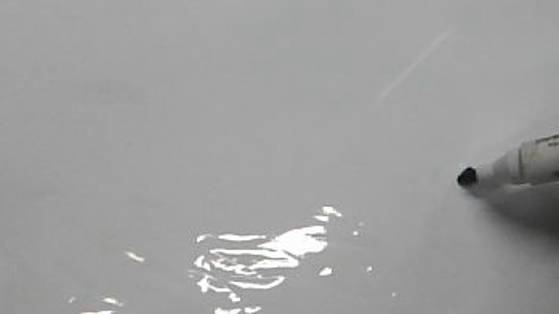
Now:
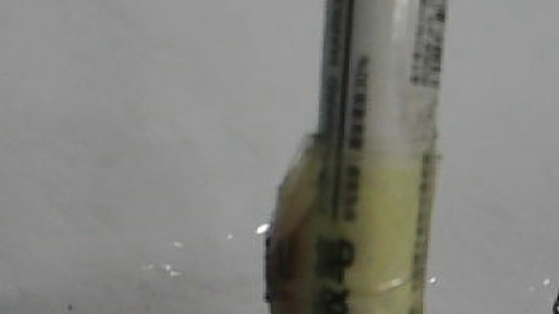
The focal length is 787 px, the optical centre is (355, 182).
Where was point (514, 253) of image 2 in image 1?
[391, 275]
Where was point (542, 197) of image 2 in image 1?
[401, 220]
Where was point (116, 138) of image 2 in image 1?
[11, 296]
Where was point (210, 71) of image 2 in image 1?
[79, 206]
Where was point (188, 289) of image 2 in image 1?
out of view
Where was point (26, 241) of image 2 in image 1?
out of view
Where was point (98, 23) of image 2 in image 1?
out of view
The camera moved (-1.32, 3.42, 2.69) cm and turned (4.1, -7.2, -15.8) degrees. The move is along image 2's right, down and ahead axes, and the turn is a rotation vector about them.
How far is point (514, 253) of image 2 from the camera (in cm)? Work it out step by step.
Match in image 1: (391, 275)
Lens distortion: small
Without the rotation = (391, 275) rotated by (-4.1, 7.2, 15.8) degrees = (456, 354)
Disparity in y = 354 - 253 = 101 px
Pixels from centre = 354 - 182 = 172 px
Depth = (focal length * move down - pixels from centre * move ahead) / disparity = (787 * 3.42 - 172 * 2.69) / 101 = (2691.54 - 462.68) / 101 = 2228.86 / 101 = 22.1 cm
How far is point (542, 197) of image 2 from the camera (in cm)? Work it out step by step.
Match in image 1: (401, 220)
Lens distortion: small
Without the rotation = (401, 220) rotated by (-4.1, 7.2, 15.8) degrees = (481, 302)
Disparity in y = 302 - 197 = 105 px
Pixels from centre = 302 - 182 = 120 px
Depth = (focal length * move down - pixels from centre * move ahead) / disparity = (787 * 3.42 - 120 * 2.69) / 105 = (2691.54 - 322.8) / 105 = 2368.74 / 105 = 22.6 cm
